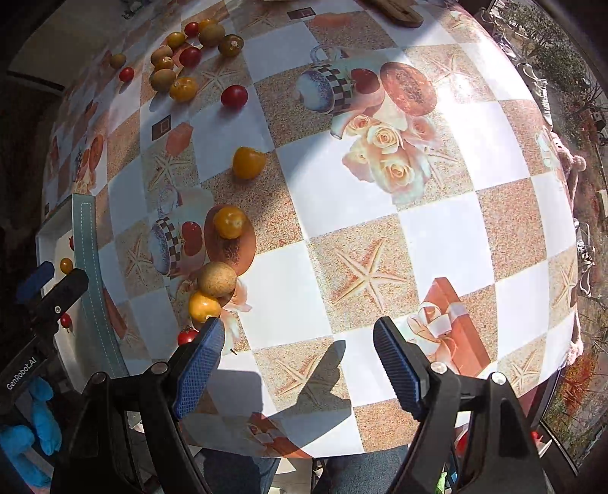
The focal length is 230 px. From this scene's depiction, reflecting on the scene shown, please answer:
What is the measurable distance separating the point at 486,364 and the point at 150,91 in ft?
1.348

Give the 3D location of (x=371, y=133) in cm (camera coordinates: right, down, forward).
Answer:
(4.8, -8.3, 13.3)

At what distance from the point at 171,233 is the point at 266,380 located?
140mm

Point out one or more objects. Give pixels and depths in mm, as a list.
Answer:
- yellow tomato [204,306]: 148 mm
- brown fruit [217,279]: 142 mm

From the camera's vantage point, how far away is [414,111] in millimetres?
124

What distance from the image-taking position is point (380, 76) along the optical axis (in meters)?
0.125

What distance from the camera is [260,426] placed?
6.73 inches

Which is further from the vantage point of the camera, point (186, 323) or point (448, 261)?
point (186, 323)

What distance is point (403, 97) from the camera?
12.4cm

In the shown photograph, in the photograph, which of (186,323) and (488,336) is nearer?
(488,336)

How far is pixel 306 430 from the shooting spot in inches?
6.37

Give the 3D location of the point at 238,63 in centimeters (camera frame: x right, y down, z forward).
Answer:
(-5.2, -17.0, 14.5)

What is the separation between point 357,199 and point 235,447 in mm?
260

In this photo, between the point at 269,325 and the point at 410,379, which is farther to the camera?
the point at 269,325

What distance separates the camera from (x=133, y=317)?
19.2cm

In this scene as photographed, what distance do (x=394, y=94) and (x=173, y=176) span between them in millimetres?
184

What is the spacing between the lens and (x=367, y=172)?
0.137 m

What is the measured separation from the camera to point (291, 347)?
0.521 feet
